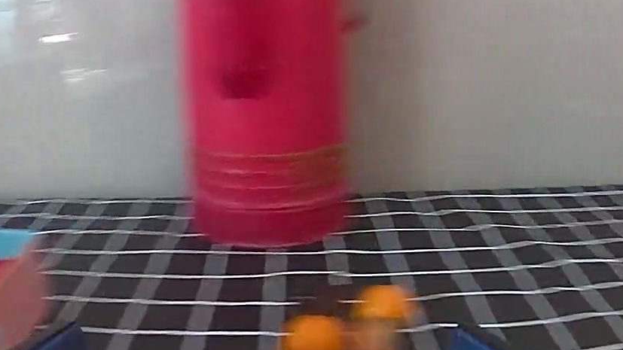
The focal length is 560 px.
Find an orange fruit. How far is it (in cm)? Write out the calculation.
Location: (313, 336)
Opposite edges: (282, 339), (343, 339)
Span in pixels = 343 - 282 = 61 px
Real span ~ 3.2 cm
Distance = focal length * real span / span in pixels = 560 * 3.2 / 61 = 29.4 cm
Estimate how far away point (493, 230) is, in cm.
46.1
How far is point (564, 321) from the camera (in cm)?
31.8
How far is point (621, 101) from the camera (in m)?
0.540
